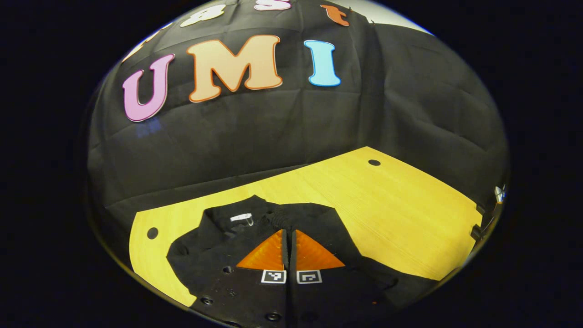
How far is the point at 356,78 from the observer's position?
492mm

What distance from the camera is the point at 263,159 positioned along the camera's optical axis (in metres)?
0.57

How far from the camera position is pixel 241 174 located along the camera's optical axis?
0.56m

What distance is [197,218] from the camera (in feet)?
0.96

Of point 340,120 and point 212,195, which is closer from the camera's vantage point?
point 212,195

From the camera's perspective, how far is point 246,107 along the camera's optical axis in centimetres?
44.5

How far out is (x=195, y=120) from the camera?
38.8cm

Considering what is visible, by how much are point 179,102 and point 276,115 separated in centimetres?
37.1

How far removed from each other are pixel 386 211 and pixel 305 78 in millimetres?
575

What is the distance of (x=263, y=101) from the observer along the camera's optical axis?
0.46m

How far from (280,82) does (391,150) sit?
2.078 feet

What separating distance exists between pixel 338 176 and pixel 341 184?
0.142 feet

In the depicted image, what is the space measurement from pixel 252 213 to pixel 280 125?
0.38 meters

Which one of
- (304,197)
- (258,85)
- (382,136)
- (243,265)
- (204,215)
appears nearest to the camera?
(243,265)

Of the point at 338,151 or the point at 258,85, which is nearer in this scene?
the point at 258,85

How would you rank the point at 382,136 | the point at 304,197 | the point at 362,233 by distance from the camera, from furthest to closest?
the point at 382,136 > the point at 304,197 > the point at 362,233

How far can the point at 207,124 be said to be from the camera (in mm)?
415

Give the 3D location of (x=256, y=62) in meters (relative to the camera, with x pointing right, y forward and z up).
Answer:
(-0.121, 0.366, 0.406)

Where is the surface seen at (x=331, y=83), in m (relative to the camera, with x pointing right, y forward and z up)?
(0.165, 0.489, 0.388)

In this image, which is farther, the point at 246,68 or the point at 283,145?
the point at 283,145

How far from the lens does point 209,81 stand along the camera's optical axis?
341mm

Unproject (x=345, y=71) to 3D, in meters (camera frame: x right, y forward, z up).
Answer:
(0.238, 0.469, 0.466)

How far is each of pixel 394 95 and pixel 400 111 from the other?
9.8cm
